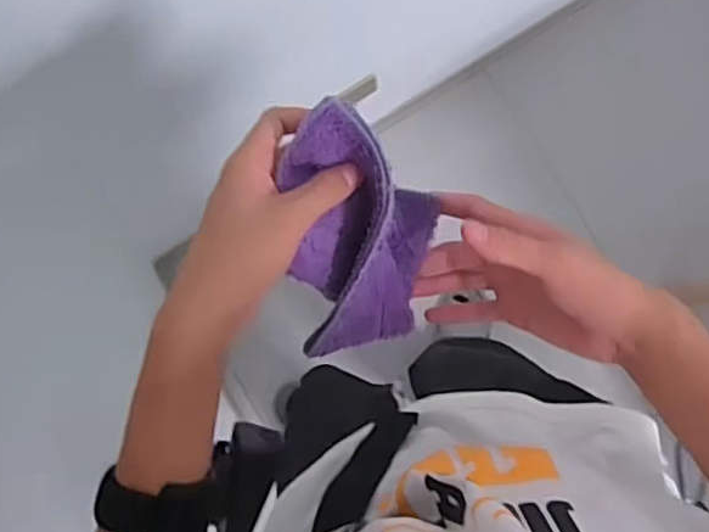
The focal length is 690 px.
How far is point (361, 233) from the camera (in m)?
0.38
